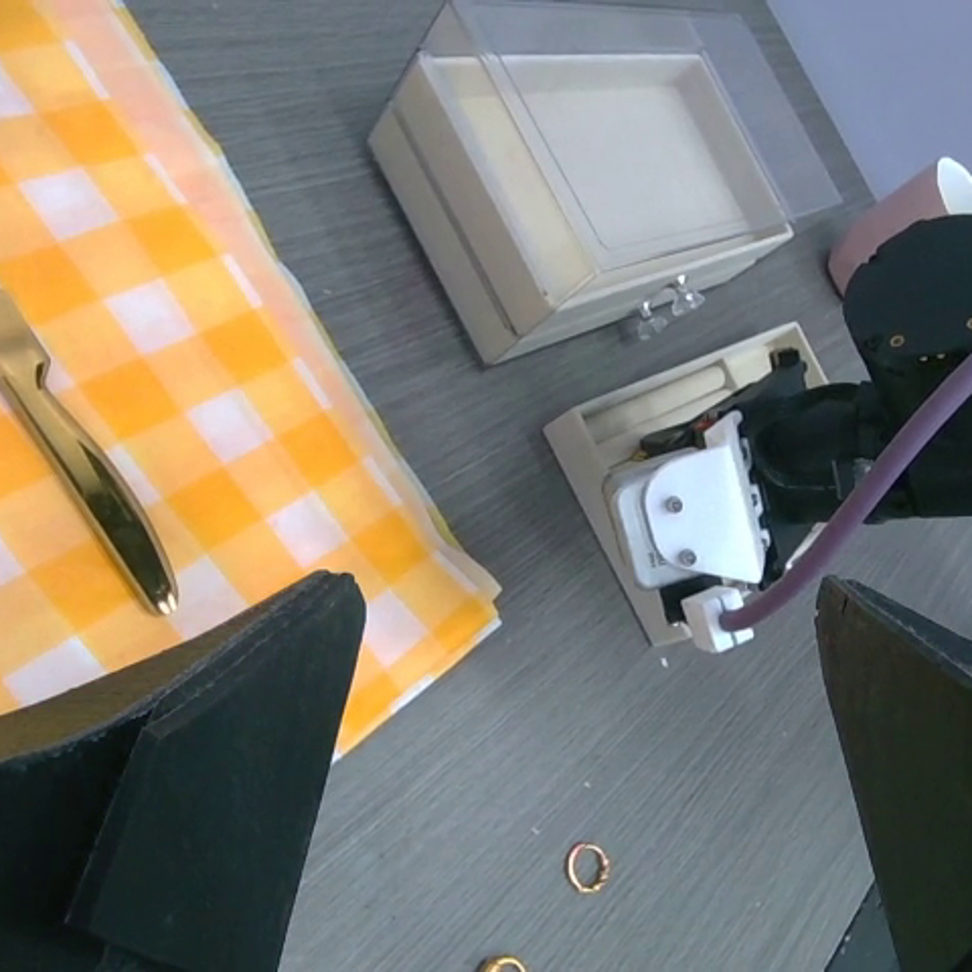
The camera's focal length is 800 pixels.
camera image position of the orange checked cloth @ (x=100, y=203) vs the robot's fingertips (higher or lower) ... higher
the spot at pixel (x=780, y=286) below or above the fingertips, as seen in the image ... above
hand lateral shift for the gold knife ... 21 centimetres to the left
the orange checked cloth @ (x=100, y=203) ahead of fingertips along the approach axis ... 21 centimetres
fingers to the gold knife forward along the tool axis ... 14 centimetres
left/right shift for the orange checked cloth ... 20 centimetres to the left
